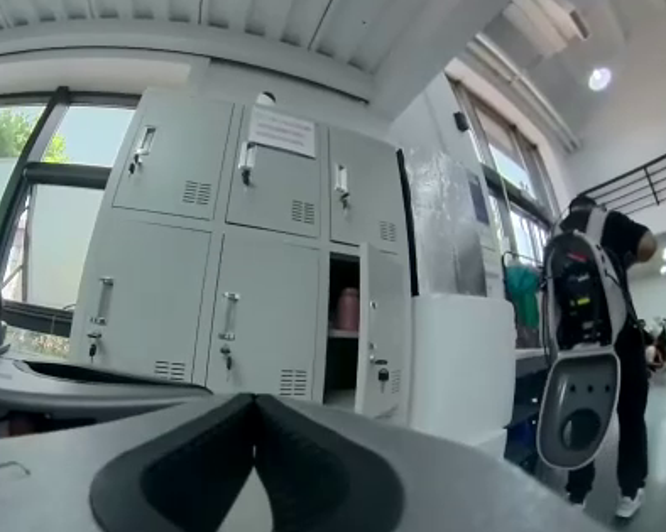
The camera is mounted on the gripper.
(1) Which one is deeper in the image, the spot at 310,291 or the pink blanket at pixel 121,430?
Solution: This image doesn't seem to have a pink blanket in it.
(2) Not the pixel distance, the real one: how far is the spot at 208,281 from the open locker door at pixel 386,335?
Solution: I'd say 0.463 meters.
(3) Check: the spot at 78,147 nearer than 0.4 meters to camera? Reply YES or NO.
Solution: NO
(4) How far is the lockers at pixel 159,274 from me, looking through this camera?
Solution: Roughly 0.483 meters from the viewpoint.
